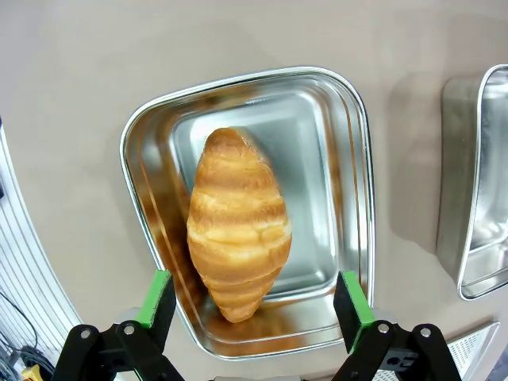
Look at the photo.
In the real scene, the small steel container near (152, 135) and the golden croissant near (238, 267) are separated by 9.6 cm, point to point.
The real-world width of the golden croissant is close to 6.5 cm.
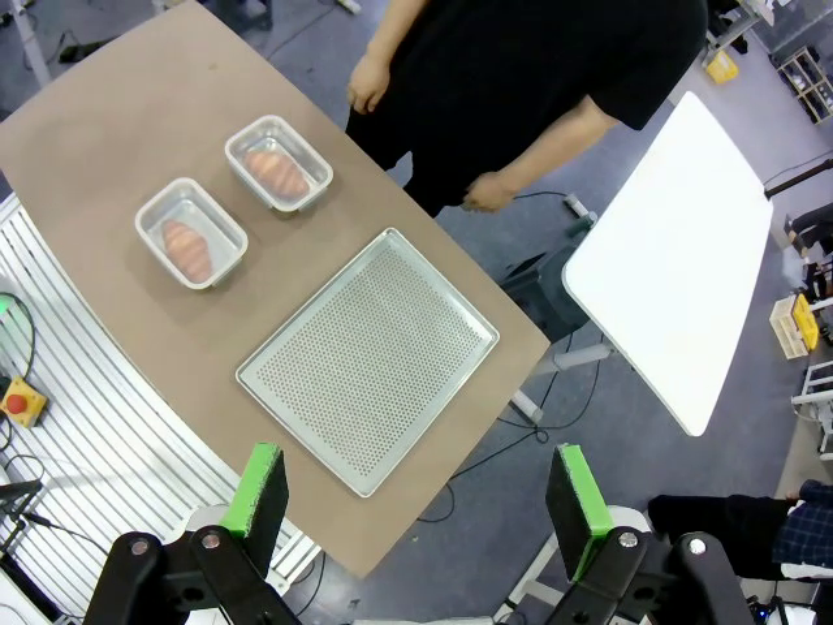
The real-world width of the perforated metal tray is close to 40.5 cm.
